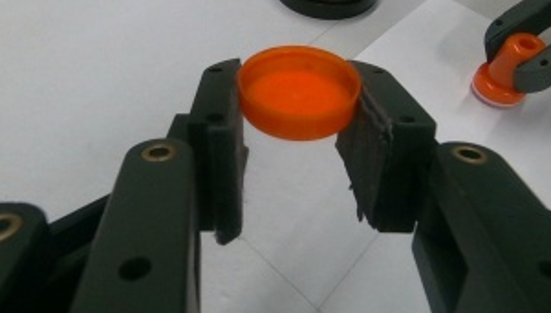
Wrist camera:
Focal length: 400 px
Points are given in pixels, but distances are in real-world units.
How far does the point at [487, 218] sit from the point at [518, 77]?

14.8 centimetres

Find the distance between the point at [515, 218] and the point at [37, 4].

26.7 centimetres

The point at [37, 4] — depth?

23.1 centimetres

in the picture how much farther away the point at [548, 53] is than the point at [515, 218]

11.0 centimetres

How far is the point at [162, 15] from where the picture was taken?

23.1 centimetres

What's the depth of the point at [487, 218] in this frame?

6.5 centimetres

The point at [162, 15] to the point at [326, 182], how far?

14.1 centimetres

